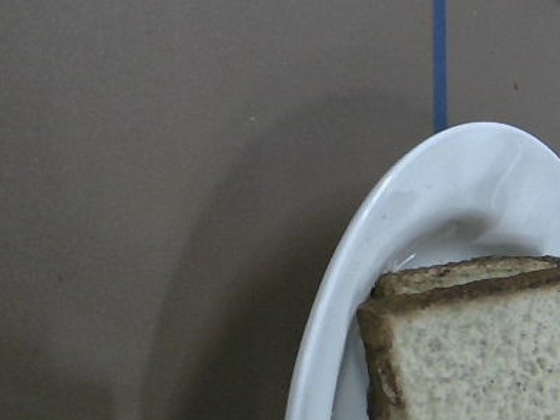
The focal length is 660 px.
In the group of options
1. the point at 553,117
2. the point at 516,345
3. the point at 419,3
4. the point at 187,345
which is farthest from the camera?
the point at 553,117

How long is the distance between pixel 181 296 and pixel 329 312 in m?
0.041

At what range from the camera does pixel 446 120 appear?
0.921ft

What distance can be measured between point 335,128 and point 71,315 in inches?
4.43

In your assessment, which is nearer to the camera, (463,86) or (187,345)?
(187,345)

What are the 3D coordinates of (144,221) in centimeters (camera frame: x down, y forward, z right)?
(0.3, 17.7, -3.6)

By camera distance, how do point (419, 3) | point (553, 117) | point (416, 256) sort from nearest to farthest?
point (416, 256), point (419, 3), point (553, 117)

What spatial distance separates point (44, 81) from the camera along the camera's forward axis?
160mm

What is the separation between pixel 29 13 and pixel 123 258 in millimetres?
65

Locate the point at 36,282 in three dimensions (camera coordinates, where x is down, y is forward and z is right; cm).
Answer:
(1.7, 15.6, -5.7)

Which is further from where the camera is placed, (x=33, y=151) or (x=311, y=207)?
(x=311, y=207)

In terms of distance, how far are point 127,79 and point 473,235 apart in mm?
147

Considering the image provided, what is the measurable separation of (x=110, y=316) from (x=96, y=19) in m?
0.077

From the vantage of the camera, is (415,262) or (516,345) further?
(415,262)

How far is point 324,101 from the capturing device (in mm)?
228

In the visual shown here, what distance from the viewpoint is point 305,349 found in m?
0.165

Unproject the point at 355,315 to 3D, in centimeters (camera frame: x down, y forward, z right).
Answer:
(3.1, 19.9, 2.2)

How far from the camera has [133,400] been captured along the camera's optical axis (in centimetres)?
17.1

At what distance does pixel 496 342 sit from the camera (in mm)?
204

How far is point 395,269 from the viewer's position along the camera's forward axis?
0.226 meters

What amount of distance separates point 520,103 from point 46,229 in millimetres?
252

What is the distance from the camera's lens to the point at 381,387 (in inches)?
7.66

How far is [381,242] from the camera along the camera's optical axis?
0.657 ft
